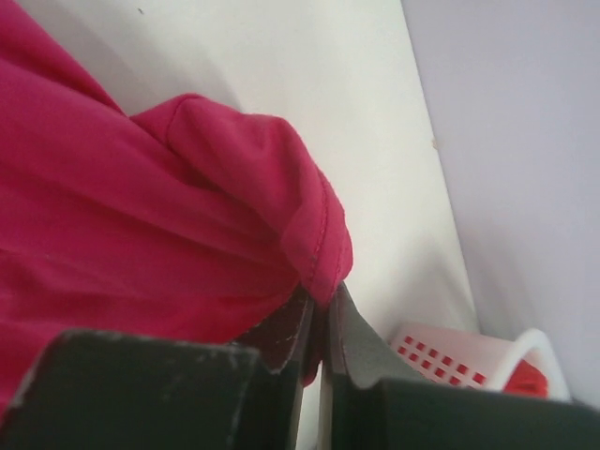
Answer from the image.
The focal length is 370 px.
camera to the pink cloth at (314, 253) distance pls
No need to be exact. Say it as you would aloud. six inches
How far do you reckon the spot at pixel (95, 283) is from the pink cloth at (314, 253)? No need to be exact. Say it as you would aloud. five inches
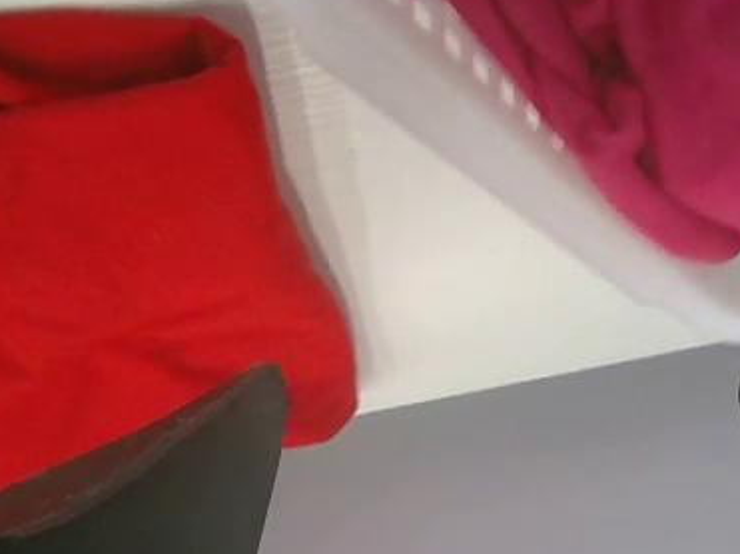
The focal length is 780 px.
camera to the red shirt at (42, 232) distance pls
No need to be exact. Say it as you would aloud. eleven inches
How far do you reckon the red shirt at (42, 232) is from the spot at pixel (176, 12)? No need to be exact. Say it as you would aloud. four inches
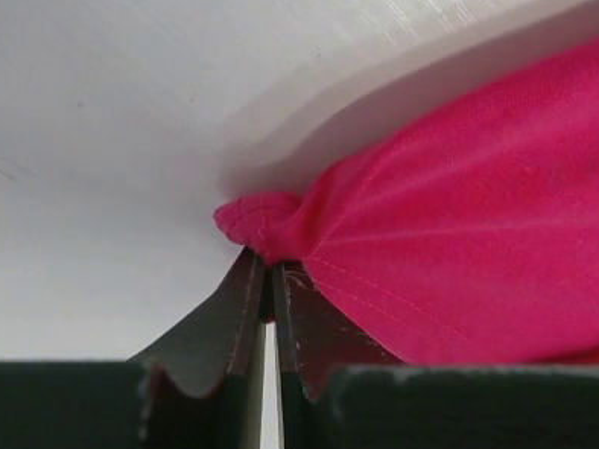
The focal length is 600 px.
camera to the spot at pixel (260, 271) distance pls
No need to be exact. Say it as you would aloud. five inches
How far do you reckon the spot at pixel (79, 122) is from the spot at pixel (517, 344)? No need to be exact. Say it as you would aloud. six inches
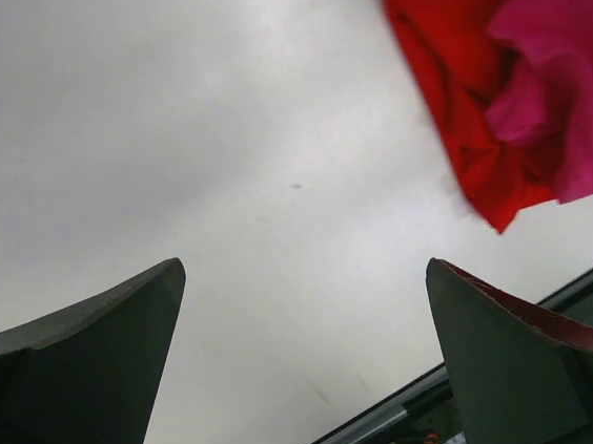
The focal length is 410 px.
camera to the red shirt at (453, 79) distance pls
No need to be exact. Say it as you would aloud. eleven inches
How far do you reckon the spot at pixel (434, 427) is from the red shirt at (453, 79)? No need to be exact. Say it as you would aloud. fifteen inches
